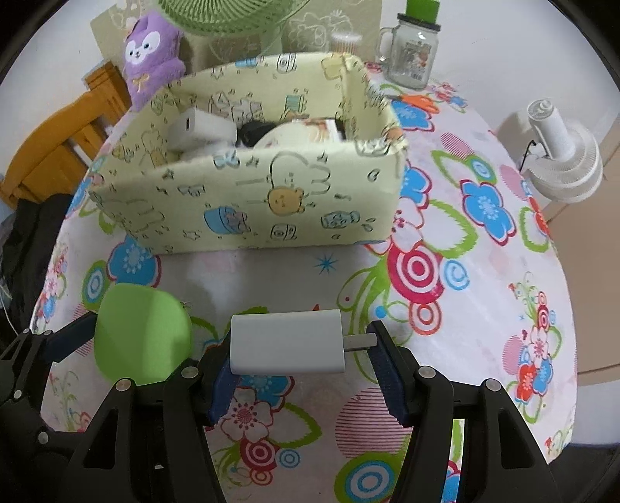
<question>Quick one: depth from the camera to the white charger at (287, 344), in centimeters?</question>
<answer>About 8.6 cm</answer>
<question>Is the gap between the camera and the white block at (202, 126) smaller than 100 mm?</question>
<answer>No</answer>
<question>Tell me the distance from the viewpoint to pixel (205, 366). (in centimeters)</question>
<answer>About 7.8 cm</answer>
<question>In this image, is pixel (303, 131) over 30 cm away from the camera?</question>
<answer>No</answer>
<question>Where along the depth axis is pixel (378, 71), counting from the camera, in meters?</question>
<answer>About 0.330 m</answer>
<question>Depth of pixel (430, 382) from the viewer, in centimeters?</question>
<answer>About 6.5 cm</answer>
